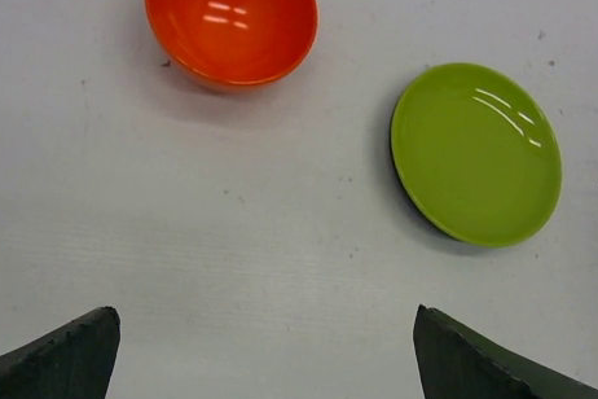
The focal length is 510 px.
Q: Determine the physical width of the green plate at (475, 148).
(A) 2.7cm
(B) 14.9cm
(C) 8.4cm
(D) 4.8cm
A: (B)
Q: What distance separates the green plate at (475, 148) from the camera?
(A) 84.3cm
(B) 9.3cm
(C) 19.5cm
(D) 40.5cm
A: (D)
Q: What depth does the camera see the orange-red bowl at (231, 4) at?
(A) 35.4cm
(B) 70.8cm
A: (A)
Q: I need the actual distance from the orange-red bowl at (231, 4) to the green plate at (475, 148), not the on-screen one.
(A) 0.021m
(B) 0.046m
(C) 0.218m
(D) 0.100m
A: (C)
